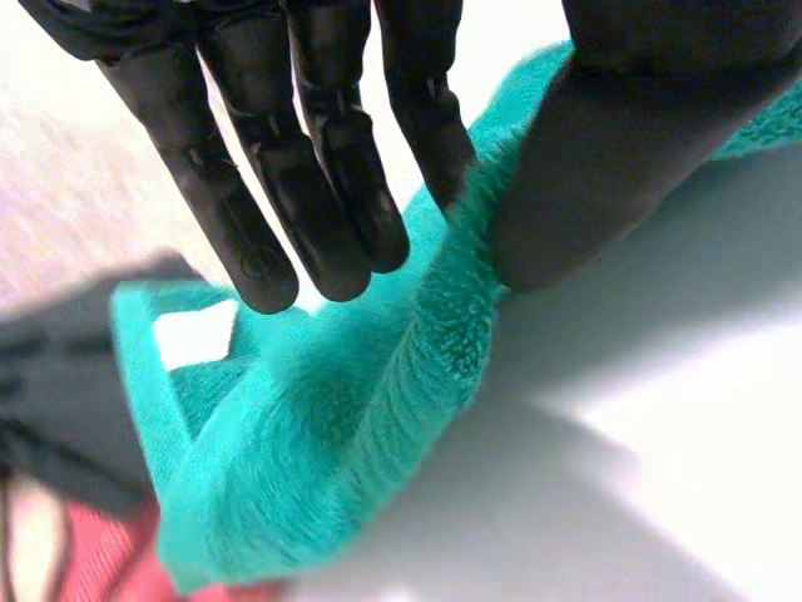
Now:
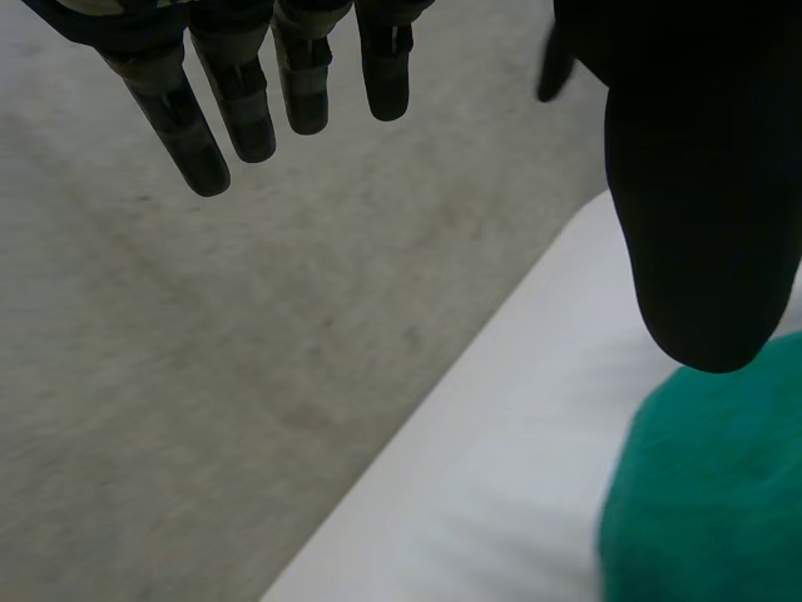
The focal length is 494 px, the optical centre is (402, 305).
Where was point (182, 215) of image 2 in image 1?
out of view
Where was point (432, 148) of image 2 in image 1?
out of view
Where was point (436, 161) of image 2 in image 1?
out of view
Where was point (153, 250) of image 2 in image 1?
out of view
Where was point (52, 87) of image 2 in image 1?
out of view
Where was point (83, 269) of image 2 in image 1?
out of view
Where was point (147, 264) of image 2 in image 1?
out of view
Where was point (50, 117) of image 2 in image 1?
out of view
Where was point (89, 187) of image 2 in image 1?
out of view
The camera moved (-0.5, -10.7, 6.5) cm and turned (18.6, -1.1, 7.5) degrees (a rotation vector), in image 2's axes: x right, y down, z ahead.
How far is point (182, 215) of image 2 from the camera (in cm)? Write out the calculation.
In image 1: out of view, so can't triangulate
Depth by eye ≈ 59.0 cm
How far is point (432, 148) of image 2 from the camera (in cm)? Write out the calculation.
In image 1: out of view, so can't triangulate
Depth by eye ≈ 76.6 cm
